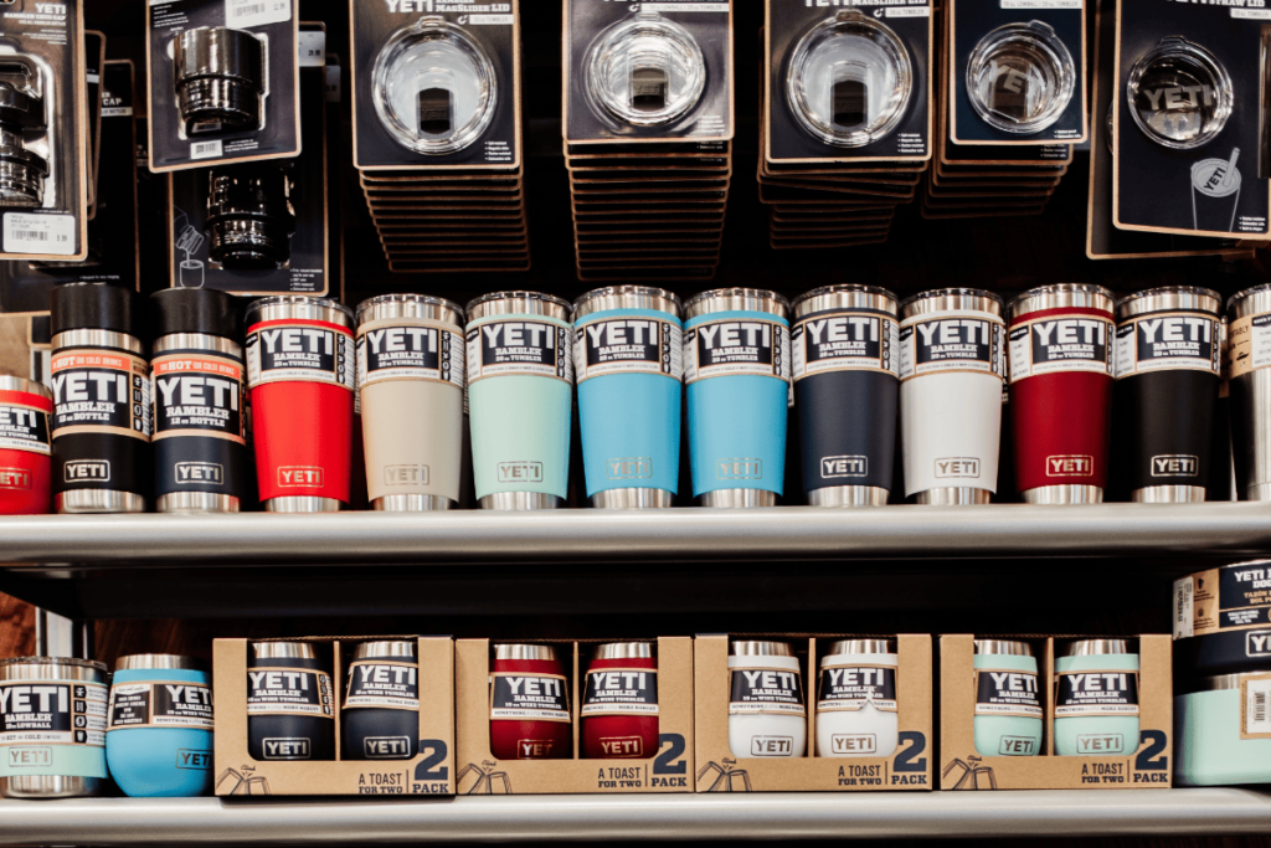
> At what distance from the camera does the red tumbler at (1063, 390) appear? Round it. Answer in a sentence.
I'd estimate 123 cm.
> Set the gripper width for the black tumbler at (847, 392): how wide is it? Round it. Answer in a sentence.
I'd estimate 8 cm.
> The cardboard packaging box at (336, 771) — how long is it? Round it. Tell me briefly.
Looks like 18 cm.
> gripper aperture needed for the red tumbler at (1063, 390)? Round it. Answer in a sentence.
I'd say 8 cm.
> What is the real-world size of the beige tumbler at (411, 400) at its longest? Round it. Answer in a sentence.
It's about 17 cm long.
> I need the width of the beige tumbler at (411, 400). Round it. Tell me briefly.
Somewhere near 8 cm.
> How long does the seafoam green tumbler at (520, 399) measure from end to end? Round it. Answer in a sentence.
That's around 17 cm.
